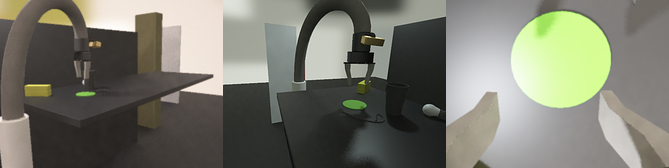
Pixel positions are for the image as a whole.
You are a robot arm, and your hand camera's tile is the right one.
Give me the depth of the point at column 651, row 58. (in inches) 9.8 in.
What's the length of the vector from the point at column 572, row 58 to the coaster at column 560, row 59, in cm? 1.1 cm.
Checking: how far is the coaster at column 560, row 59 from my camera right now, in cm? 24.2 cm.
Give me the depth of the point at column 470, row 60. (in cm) 24.3 cm.
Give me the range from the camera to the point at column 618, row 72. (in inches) 10.0 in.
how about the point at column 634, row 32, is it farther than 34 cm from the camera No.
